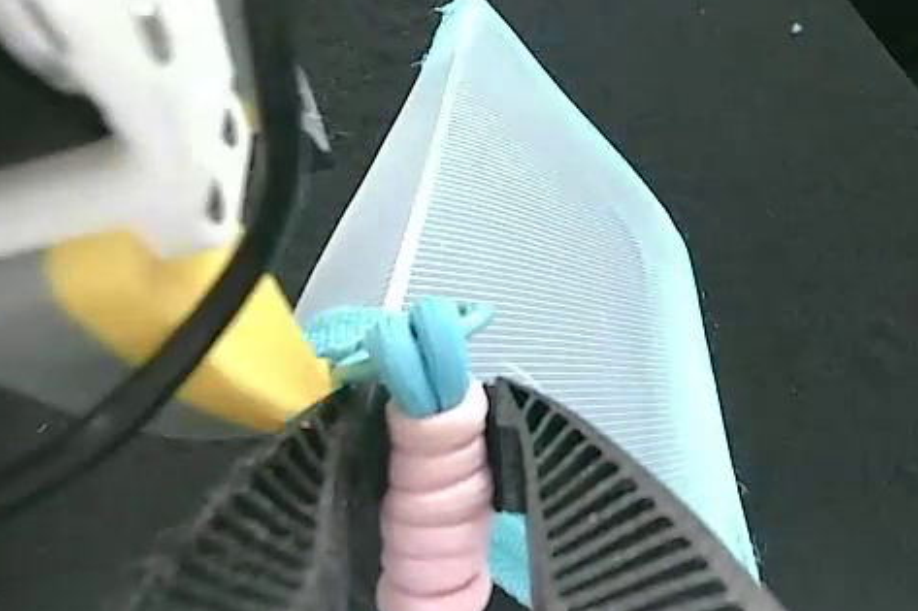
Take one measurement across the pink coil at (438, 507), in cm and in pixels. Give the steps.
Physical size ≈ 1.4 cm
Opposite edges: (382, 506), (489, 509)
Size in pixels = √((489 - 382)² + (509 - 506)²) = 107 px
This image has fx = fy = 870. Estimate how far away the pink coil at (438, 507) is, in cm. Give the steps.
Distance = focal length · physical size / size in pixels = 870 · 1.4 / 107 = 11.4 cm
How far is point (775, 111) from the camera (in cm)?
38.8
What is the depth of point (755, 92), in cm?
39.0
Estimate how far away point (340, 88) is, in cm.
31.2
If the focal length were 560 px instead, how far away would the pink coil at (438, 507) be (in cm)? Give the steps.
Distance = focal length · physical size / size in pixels = 560 · 1.4 / 107 = 7.3 cm
